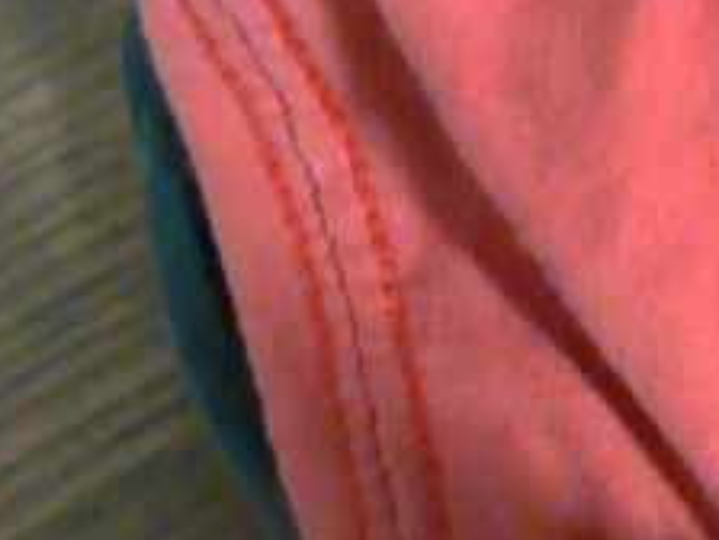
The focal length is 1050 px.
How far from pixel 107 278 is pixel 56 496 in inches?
0.89

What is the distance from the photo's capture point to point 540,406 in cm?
8.0

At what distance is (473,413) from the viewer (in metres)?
0.08

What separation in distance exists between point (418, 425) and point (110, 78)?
0.06 metres

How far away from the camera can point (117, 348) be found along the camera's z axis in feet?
0.37

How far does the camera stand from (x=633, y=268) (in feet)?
0.24

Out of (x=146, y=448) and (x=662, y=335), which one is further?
(x=146, y=448)

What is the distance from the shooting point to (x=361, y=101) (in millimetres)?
77

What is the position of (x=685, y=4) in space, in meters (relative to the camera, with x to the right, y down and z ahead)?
(0.023, -0.019, 0.070)

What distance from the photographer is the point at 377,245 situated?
7.9 cm

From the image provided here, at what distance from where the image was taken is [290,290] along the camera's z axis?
8.1 cm

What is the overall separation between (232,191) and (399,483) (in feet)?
0.09

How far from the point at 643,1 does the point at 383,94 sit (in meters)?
0.02

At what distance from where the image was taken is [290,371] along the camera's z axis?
0.08 meters

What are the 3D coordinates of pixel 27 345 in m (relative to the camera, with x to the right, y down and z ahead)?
(-0.033, 0.008, 0.113)

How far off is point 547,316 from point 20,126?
0.217 feet

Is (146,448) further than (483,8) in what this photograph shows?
Yes

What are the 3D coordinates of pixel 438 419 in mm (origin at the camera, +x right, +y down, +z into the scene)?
(6, 12, 81)

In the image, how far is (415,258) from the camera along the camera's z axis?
7.9 centimetres

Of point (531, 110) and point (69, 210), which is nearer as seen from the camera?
point (531, 110)

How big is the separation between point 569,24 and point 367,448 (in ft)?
0.12
